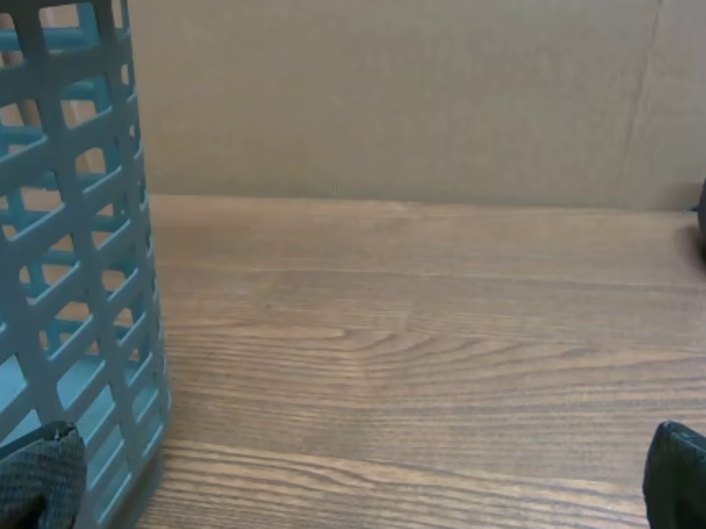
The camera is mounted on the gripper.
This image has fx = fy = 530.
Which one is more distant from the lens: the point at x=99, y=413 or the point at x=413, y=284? point at x=413, y=284
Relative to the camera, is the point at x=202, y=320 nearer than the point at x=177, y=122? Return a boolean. true
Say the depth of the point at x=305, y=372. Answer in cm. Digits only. 37.3
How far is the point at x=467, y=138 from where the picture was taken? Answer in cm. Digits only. 59.5
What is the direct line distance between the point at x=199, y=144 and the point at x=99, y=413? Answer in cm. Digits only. 50.1
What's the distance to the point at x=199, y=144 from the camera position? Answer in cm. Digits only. 66.6
